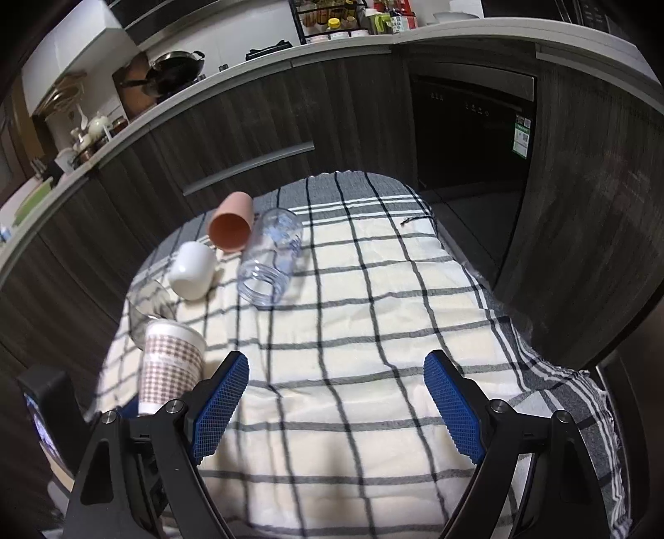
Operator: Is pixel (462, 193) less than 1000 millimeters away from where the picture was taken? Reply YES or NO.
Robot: YES.
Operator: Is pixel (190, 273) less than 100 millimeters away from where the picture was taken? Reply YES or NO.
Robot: NO.
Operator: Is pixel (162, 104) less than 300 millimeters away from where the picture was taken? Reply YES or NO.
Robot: NO.
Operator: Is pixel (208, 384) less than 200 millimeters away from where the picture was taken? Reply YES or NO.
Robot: YES.
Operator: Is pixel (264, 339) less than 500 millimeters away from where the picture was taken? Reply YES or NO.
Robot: YES.
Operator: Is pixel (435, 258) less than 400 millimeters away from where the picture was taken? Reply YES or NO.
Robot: YES.
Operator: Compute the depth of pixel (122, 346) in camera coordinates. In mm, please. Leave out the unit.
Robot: 308
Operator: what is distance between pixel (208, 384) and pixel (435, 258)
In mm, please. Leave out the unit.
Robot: 286
